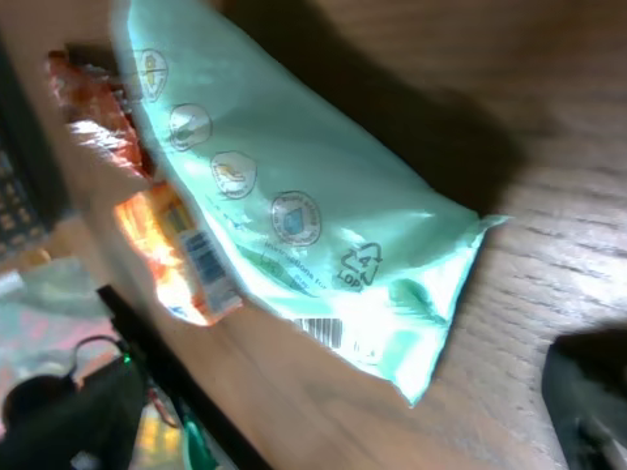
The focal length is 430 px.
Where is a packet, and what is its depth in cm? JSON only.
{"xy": [348, 243], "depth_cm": 8.7}
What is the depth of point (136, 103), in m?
0.191
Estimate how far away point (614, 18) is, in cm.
6.1
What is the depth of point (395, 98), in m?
0.097
